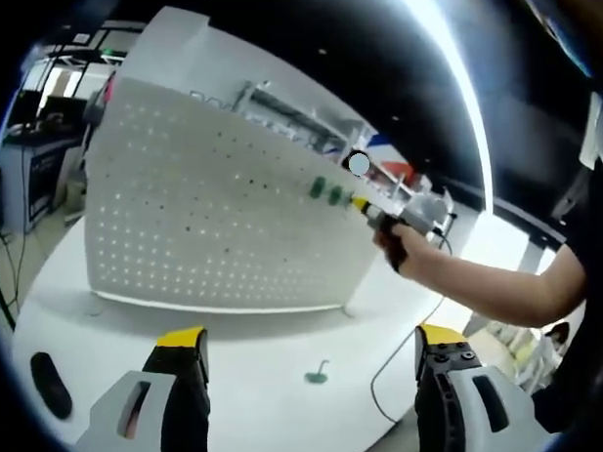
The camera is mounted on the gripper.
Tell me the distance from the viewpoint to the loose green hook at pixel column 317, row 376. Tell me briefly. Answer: Depth: 32.6 centimetres.
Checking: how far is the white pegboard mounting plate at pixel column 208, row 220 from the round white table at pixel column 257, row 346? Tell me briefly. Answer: Just about 25.6 centimetres.
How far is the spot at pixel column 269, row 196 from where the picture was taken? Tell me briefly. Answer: Estimated at 34.9 centimetres.
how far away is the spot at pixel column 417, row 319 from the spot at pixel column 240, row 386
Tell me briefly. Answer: I'd say 80.2 centimetres.
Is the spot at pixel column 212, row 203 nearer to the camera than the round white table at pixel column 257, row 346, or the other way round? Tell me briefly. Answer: The spot at pixel column 212, row 203, it seems.
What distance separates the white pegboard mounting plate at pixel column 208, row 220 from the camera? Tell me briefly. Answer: About 31.1 centimetres.
